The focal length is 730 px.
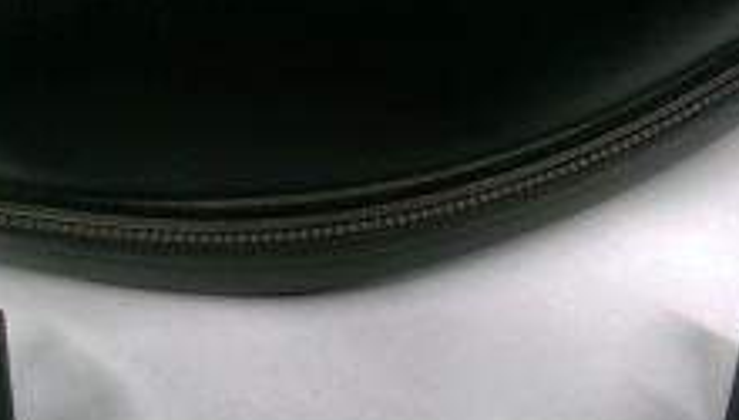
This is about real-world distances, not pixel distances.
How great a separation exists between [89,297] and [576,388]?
0.096 m

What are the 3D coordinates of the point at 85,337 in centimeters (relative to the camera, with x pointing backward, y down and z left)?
(-13.8, 2.5, 5.6)

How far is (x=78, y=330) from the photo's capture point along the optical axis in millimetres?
138

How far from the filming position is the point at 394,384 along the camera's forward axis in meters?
0.137

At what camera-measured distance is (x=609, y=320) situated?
0.146 meters

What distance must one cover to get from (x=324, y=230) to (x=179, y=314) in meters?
0.040

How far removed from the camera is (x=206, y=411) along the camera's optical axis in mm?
132

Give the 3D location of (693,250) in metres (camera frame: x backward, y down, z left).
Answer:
(-0.154, 0.009, -0.065)

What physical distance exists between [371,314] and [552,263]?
3.8cm

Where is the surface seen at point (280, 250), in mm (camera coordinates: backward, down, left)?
(-121, 7, 15)

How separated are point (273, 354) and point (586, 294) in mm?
63

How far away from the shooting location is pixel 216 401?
0.438 feet

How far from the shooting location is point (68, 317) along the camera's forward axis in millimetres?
139

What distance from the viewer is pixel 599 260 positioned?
152 millimetres

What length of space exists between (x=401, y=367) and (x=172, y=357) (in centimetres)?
4.4

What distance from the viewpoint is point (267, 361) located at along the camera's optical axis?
0.138 m

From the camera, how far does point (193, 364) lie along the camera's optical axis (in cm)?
13.6
